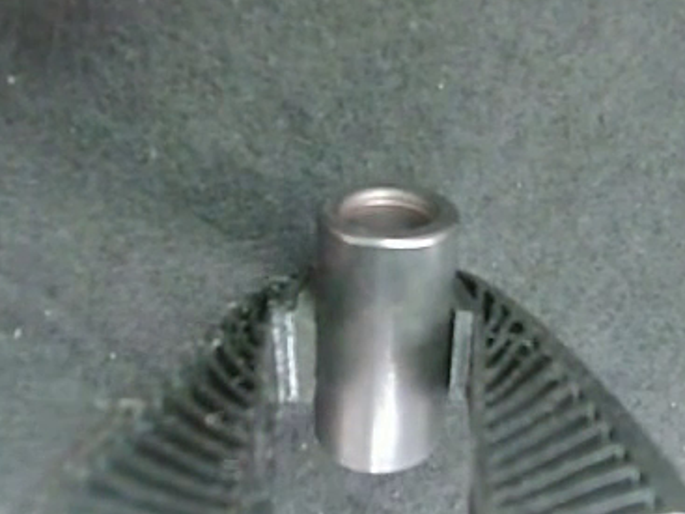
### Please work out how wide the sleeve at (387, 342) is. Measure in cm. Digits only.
1.9

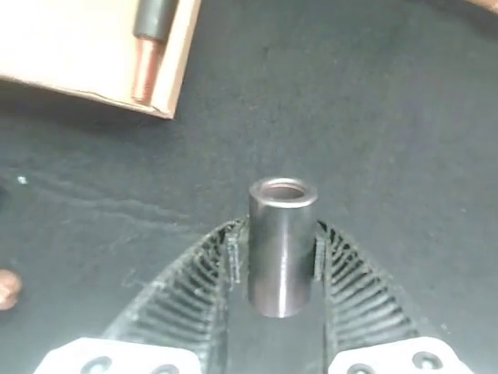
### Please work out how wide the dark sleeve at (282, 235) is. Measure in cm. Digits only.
1.9

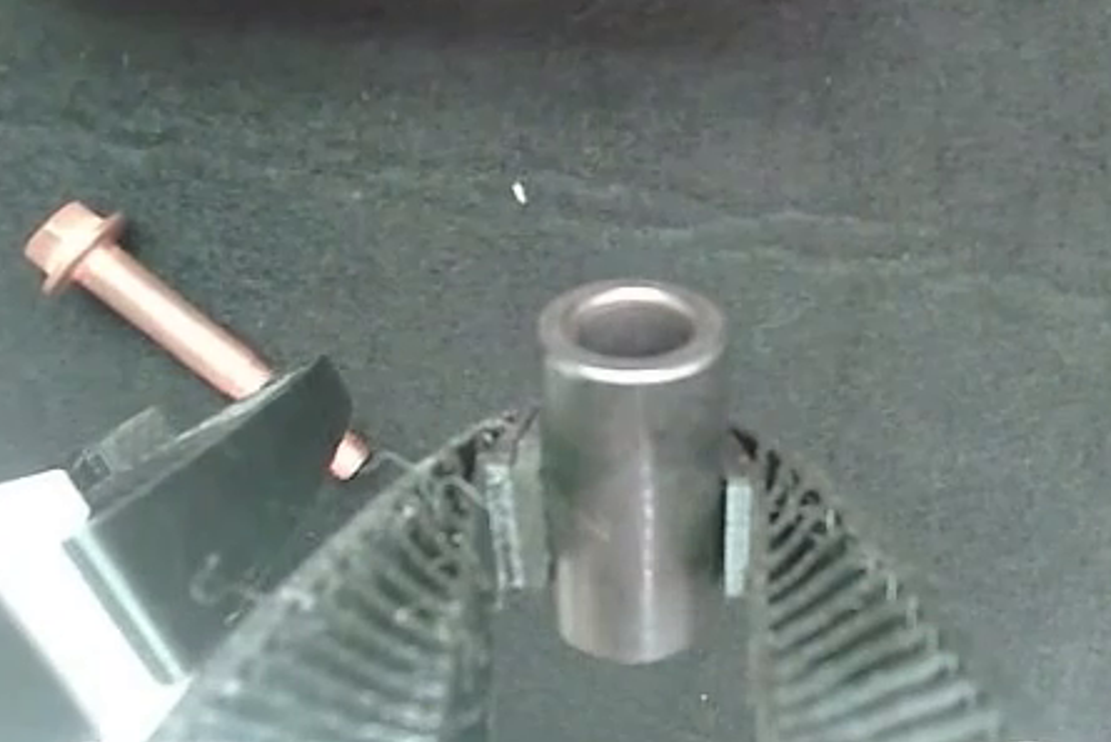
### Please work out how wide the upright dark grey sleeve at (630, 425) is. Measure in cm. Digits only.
1.9

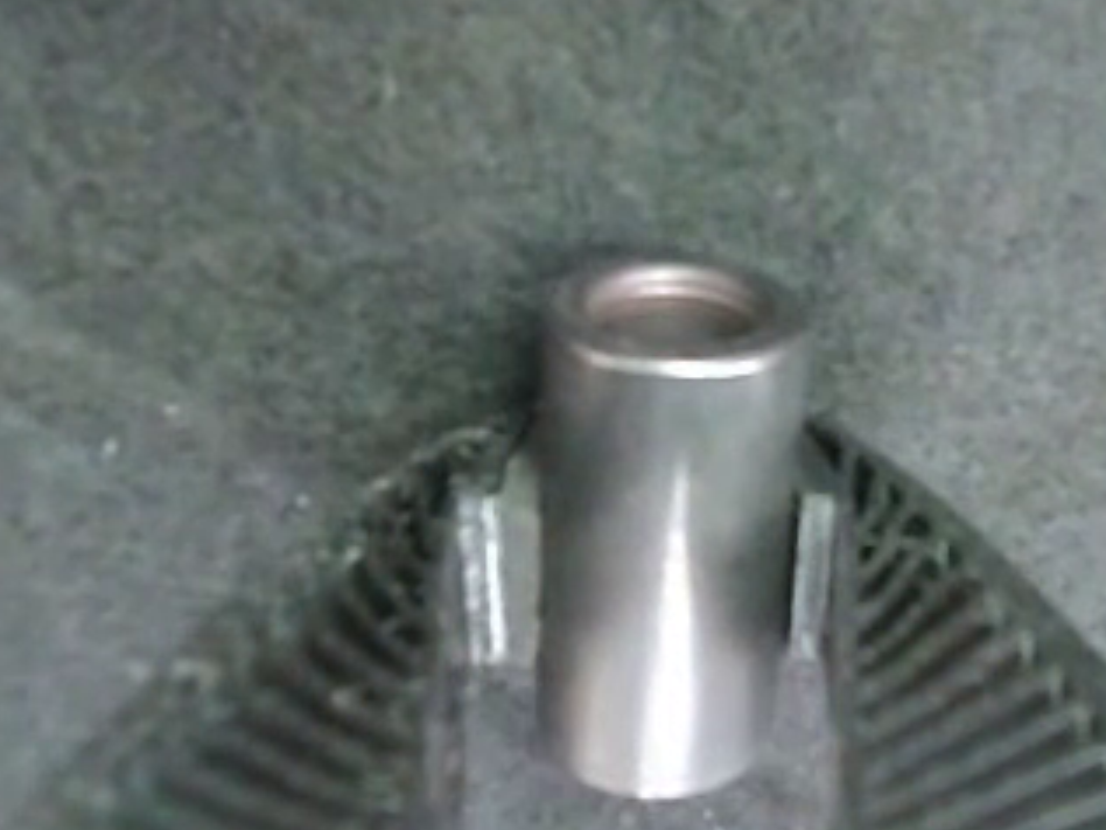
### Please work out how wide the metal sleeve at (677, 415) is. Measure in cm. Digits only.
1.8

